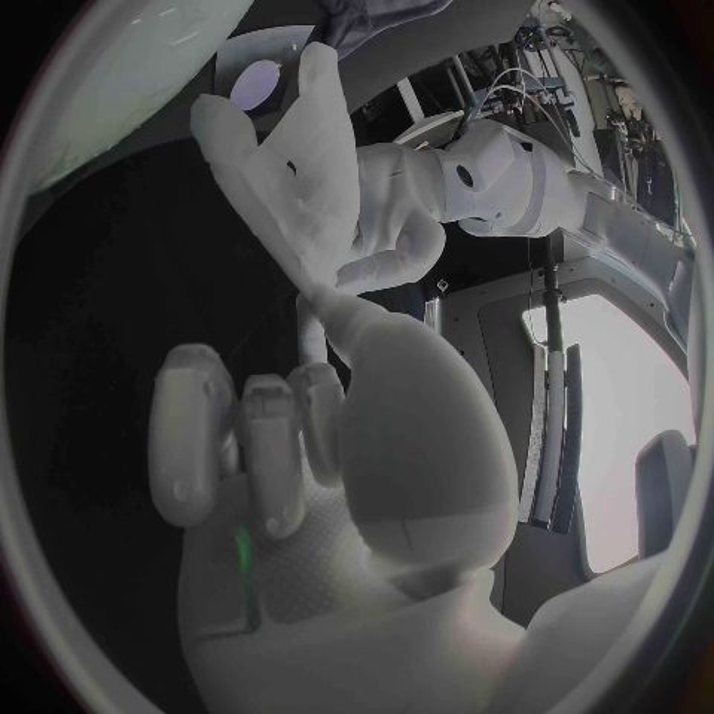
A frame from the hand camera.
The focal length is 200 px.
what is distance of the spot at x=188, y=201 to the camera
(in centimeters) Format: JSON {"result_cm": 38.1}
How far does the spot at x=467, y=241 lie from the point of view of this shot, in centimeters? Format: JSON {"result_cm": 206.0}
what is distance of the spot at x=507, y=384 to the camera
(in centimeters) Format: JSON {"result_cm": 131.0}
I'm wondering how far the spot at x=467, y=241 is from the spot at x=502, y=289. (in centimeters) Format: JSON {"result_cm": 63.4}
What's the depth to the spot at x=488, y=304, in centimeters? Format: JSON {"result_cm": 197.1}
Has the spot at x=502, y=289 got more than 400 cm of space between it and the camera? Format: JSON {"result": false}
